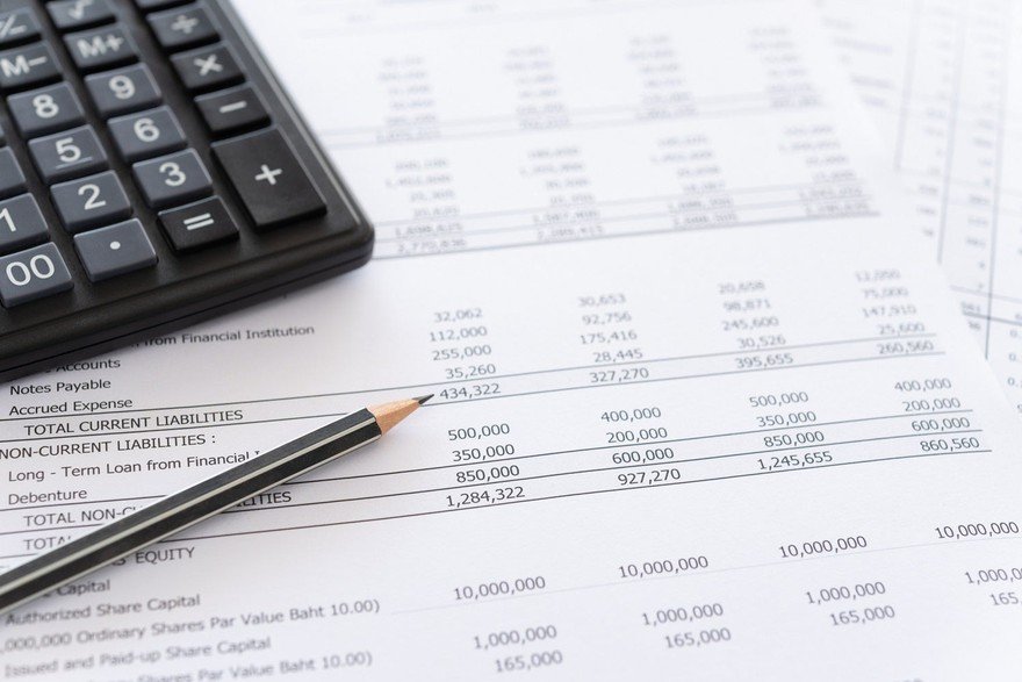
[request] distance from camera to the minus key @ (232, 110) (m)? No need to be exact. Digits only.
[reply] 0.35
